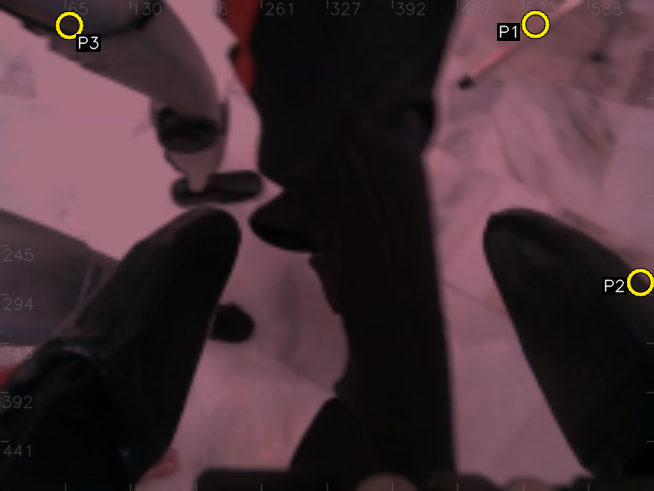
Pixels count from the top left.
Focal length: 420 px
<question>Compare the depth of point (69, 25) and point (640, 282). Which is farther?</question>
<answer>point (69, 25)</answer>
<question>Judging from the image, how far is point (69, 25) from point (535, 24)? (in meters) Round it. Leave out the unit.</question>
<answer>1.05</answer>
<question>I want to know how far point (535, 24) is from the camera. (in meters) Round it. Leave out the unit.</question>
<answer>1.00</answer>
